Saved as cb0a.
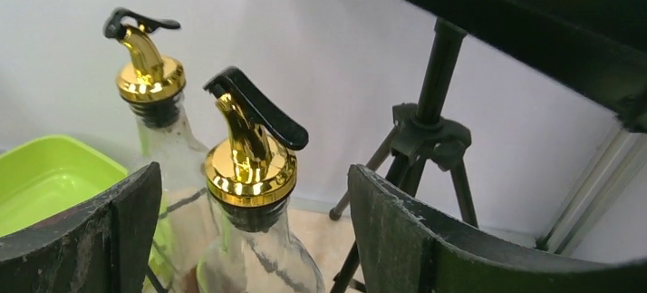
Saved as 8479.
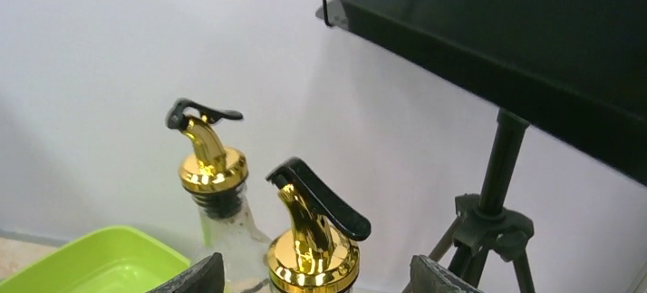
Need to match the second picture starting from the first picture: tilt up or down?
up
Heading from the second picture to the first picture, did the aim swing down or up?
down
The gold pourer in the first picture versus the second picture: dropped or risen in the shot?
risen
